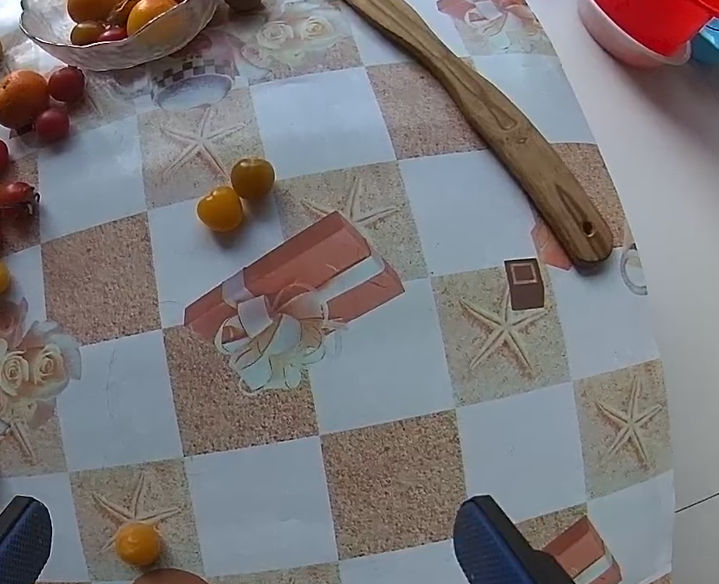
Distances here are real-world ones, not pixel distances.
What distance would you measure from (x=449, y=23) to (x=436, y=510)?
28.0 centimetres

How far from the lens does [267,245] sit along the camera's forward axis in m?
0.233

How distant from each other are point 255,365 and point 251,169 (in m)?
0.094

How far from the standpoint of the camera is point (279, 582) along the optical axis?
0.199 m

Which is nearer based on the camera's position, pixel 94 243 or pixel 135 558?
pixel 135 558

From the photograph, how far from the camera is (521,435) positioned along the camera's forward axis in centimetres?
22.3

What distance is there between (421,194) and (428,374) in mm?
90

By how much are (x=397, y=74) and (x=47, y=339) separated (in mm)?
244

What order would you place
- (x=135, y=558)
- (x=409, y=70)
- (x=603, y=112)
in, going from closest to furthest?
1. (x=135, y=558)
2. (x=409, y=70)
3. (x=603, y=112)

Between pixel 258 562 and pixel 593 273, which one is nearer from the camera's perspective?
pixel 258 562

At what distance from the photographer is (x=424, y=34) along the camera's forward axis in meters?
0.254

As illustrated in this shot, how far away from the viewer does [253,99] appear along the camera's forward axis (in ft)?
0.818

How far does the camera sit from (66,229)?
0.743 feet

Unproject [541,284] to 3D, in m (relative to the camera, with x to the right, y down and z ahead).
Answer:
(0.096, -0.006, 0.239)

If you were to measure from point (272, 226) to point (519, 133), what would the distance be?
144 millimetres

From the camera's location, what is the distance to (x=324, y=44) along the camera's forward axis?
0.854ft

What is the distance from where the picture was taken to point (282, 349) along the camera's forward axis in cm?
22.3

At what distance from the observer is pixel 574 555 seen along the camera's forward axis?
20.9 centimetres

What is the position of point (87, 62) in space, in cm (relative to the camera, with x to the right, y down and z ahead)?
(-14.1, -13.7, 21.7)

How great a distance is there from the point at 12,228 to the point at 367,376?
0.713 ft

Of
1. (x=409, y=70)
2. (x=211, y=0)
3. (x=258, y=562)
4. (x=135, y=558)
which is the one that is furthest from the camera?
(x=409, y=70)

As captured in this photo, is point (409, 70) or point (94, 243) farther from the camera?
point (409, 70)

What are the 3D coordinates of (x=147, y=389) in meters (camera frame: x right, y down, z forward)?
(-0.102, 0.046, 0.213)
